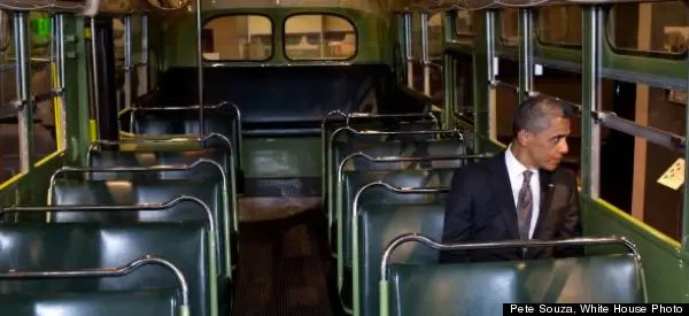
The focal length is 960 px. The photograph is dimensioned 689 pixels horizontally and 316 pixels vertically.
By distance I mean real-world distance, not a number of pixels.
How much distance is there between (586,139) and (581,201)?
10.2 inches

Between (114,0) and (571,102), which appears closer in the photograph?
(571,102)

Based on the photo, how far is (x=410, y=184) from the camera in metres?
4.56

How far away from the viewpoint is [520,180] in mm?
3193

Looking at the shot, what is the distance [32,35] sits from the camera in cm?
465

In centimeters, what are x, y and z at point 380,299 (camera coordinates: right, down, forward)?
(10, 38, 260)

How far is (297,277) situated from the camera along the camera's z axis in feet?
19.3

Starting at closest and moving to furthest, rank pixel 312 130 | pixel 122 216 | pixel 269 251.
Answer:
pixel 122 216 < pixel 269 251 < pixel 312 130

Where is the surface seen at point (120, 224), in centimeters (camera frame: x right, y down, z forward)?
(-79, 23, 337)

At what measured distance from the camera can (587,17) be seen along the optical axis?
3.57 meters

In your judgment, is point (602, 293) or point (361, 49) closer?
point (602, 293)

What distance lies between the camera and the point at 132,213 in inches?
166

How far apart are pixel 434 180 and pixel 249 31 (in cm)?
456

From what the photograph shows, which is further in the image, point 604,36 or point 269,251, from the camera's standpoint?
point 269,251

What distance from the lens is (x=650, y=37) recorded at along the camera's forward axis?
3205 mm

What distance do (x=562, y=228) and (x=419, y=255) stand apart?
59cm

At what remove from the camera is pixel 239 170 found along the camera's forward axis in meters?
7.05

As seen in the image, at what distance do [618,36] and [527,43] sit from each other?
1.04 metres

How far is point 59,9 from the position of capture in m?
4.16

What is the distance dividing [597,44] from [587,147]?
40 cm

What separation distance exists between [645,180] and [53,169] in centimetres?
286

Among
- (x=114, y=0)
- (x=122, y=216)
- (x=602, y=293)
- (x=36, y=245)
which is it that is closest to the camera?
(x=602, y=293)

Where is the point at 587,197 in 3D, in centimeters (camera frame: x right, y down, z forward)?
(93, 15, 370)
